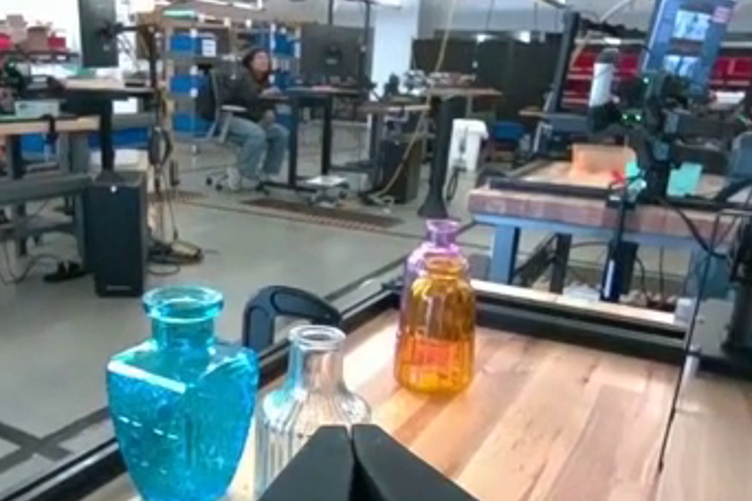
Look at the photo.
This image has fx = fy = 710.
> I'd like to know the width of the yellow vase. Say it as you would aloud.
Six centimetres
> Longest side of the yellow vase — how long? Say it as you would aloud.
Eleven centimetres
